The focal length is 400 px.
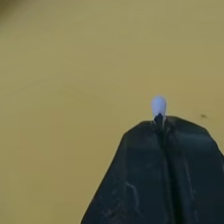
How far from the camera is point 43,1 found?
168mm

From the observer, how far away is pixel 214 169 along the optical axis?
0.072 metres

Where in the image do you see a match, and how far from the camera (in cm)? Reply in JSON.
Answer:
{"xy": [156, 106], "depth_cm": 11.8}

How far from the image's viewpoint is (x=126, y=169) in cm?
7.3

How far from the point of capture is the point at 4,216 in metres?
0.111

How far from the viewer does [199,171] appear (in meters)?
0.071

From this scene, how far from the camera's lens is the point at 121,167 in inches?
2.90
